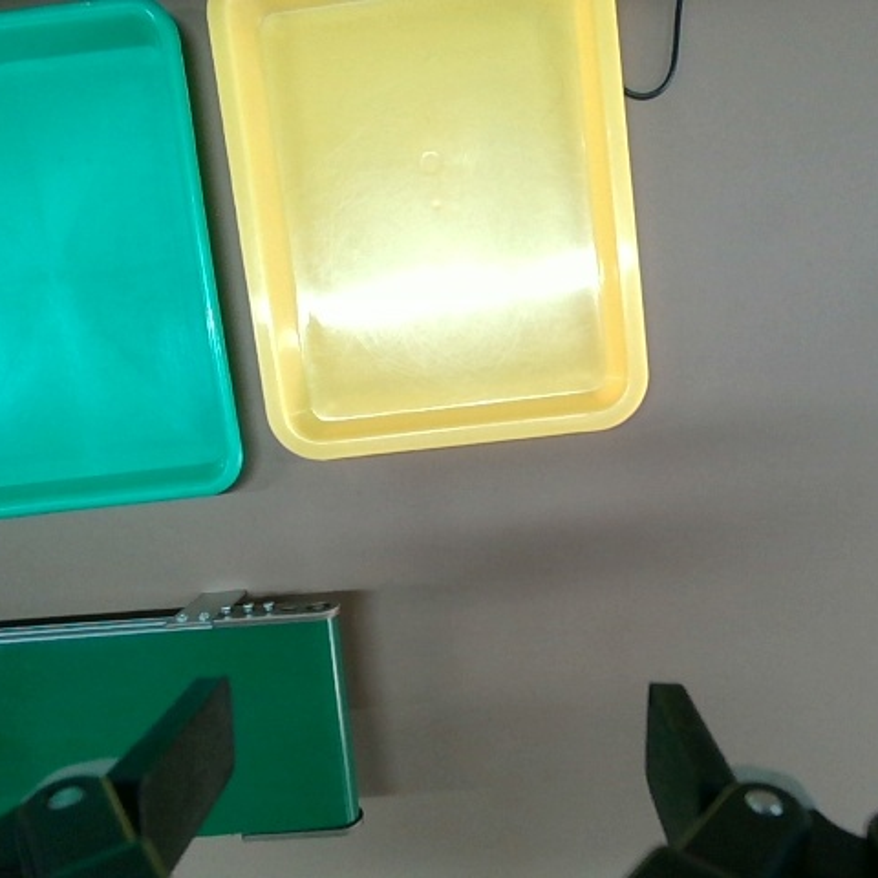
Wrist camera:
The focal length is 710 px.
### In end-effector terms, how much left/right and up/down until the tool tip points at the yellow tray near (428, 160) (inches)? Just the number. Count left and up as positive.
(1.2, 8.6)

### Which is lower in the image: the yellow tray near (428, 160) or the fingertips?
the fingertips

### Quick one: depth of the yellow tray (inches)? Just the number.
19.5

